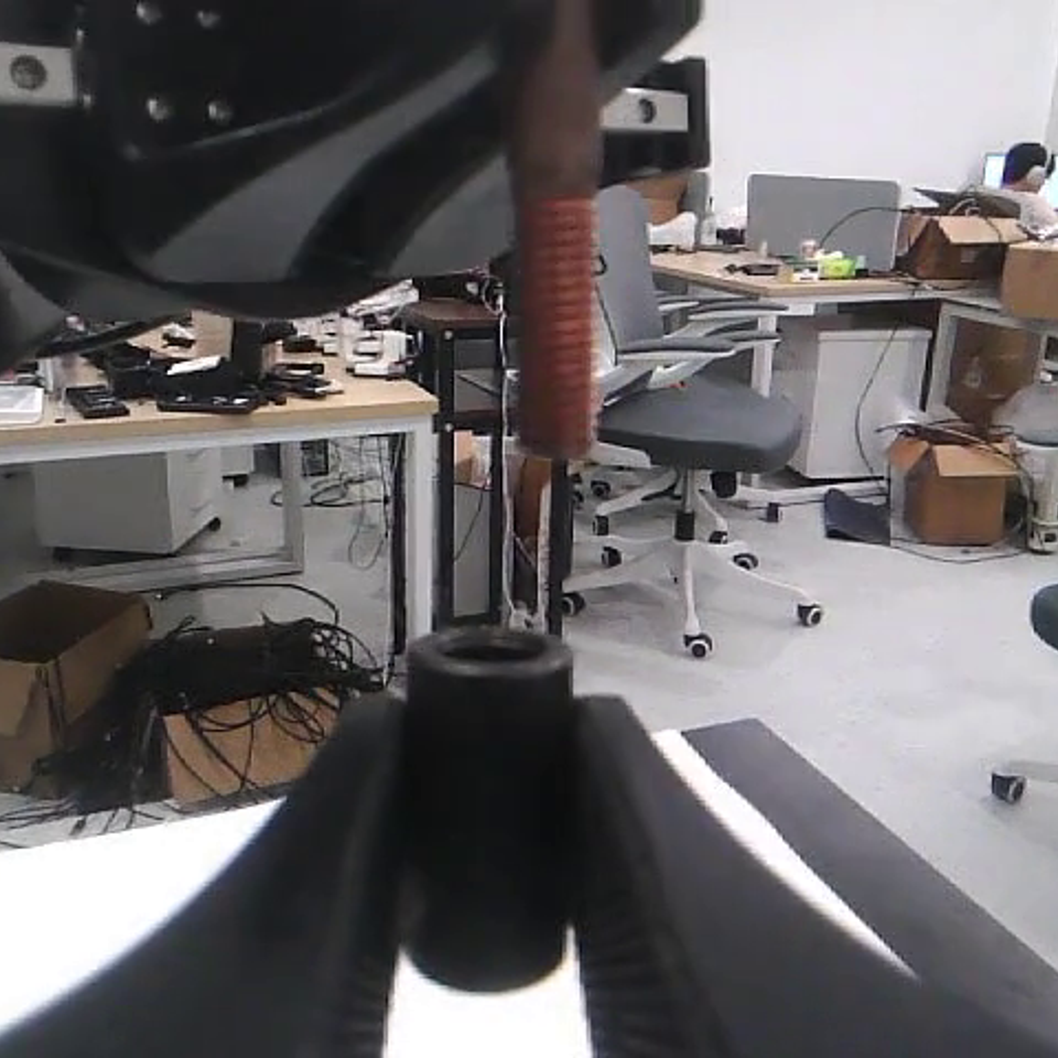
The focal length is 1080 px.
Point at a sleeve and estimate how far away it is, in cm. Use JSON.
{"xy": [486, 838], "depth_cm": 10.4}
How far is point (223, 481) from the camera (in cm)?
323.6
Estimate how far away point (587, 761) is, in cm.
10.2
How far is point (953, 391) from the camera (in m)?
3.40
